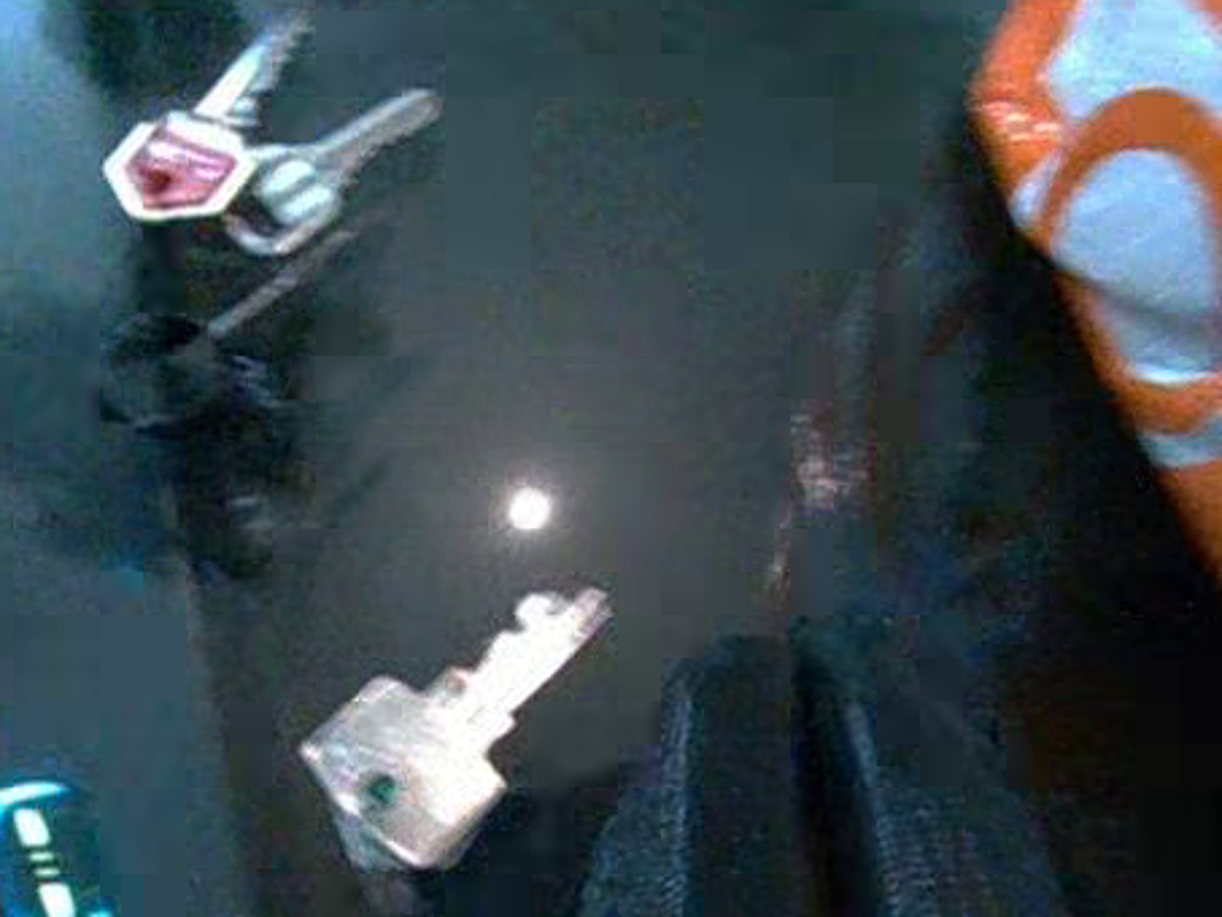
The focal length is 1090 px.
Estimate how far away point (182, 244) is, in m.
0.181
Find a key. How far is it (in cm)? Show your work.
Pixel: (300, 187)
Endpoints: (233, 235), (411, 90)
Size in the image = √((411 − 233)² + (235 − 90)²) = 230 px
True size ≈ 4.1 cm
Depth = focal length × true size ÷ size in the image = 1090 × 4.1 ÷ 230 = 19.4 cm
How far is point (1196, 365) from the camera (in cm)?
16.8
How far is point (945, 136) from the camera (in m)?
0.208
